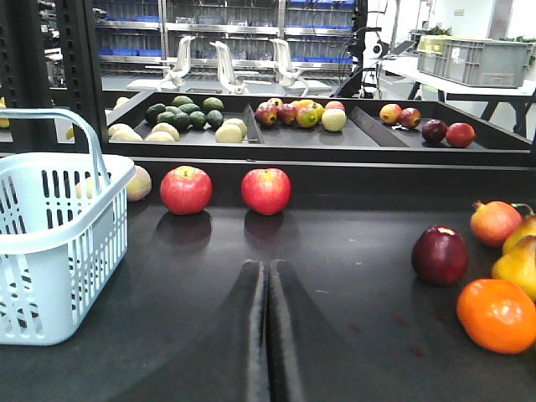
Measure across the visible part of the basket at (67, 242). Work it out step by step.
Actual span ~ 25.6 cm
Edges: (67, 110), (67, 337)
Apparent span = 337 - 110 = 227 px
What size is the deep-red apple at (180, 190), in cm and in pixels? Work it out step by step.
Actual span ~ 9.7 cm
Edges: (160, 190), (212, 190)
Apparent span = 212 - 160 = 52 px
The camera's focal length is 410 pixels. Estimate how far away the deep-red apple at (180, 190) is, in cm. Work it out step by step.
Depth = focal length * actual span / apparent span = 410 * 9.7 / 52 = 76.5 cm
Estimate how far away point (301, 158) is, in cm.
101.0
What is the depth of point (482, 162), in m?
1.010
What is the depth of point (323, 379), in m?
0.064
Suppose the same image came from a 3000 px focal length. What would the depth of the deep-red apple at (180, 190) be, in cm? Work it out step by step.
Depth = focal length * actual span / apparent span = 3000 * 9.7 / 52 = 559.6 cm
